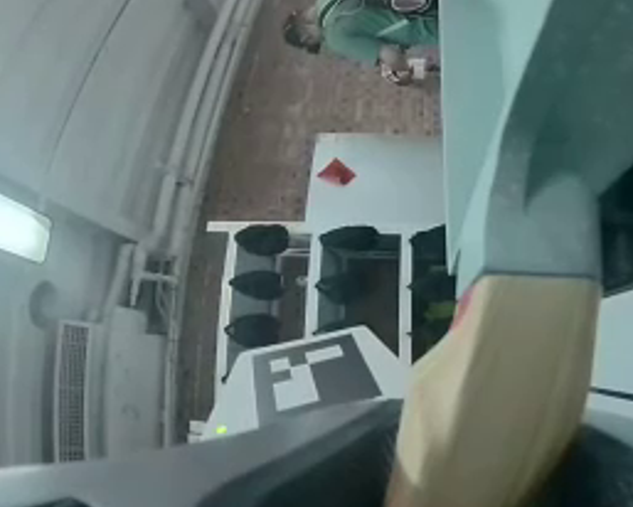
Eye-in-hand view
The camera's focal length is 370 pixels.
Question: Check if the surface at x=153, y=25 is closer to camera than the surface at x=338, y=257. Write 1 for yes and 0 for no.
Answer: 0

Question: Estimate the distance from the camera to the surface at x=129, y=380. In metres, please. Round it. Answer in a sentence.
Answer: The distance between the camera and the surface at x=129, y=380 comes out to 2.2 m.

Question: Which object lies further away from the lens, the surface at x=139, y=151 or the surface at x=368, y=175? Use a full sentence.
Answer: Between the surface at x=139, y=151 and the surface at x=368, y=175, the one lying at greater depth is the surface at x=139, y=151.

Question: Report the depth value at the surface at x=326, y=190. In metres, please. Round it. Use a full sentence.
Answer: The camera is separated from the surface at x=326, y=190 by 1.9 m.

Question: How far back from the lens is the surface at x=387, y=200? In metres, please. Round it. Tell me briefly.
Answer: The surface at x=387, y=200 is at a depth of 1.8 m.

